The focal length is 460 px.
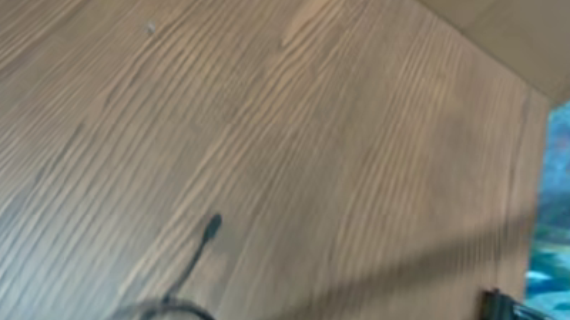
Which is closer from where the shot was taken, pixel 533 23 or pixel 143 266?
pixel 143 266

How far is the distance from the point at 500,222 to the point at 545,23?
31.9cm

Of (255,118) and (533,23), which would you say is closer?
(255,118)

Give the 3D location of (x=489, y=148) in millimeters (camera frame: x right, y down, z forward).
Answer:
(293, -15, 694)

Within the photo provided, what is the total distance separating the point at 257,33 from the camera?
596 millimetres

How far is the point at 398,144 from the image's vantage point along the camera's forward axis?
24.24 inches

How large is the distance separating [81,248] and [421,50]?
0.562 m

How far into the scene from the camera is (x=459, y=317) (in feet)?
1.760

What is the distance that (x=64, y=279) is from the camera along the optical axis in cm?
37.2

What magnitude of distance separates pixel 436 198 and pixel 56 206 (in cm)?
44.8

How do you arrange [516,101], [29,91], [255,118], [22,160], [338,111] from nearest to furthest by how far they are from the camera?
[22,160] < [29,91] < [255,118] < [338,111] < [516,101]

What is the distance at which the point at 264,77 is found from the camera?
1.864 feet

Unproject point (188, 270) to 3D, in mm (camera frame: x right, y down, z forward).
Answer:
(-91, 104, 423)

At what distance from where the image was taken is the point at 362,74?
64.6 centimetres

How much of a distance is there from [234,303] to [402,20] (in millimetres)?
517

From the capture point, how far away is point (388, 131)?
618 mm

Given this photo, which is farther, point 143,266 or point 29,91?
point 29,91

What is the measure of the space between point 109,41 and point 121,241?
8.81 inches

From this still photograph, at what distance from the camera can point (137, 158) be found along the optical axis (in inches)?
17.74

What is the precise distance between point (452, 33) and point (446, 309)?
455mm

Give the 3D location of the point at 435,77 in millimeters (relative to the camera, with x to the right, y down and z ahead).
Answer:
(219, -120, 711)

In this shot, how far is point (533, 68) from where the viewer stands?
79.5 cm

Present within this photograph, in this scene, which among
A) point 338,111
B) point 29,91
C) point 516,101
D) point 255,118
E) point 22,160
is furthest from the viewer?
point 516,101
